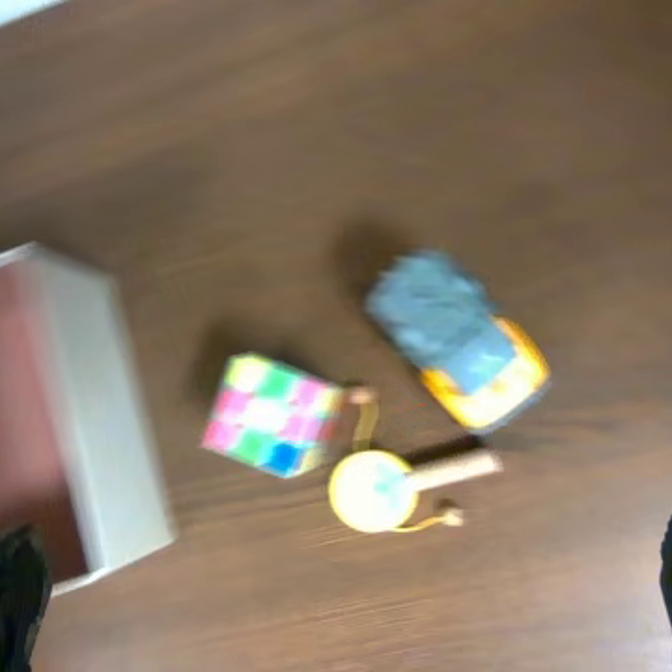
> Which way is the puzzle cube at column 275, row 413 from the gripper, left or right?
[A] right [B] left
[B] left
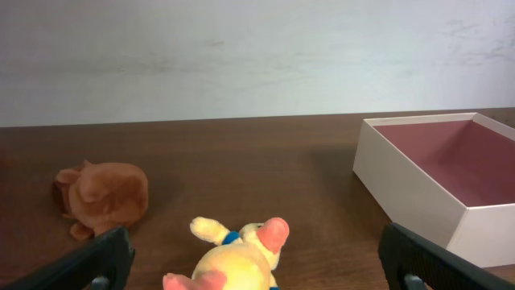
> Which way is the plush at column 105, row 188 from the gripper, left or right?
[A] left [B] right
[A] left
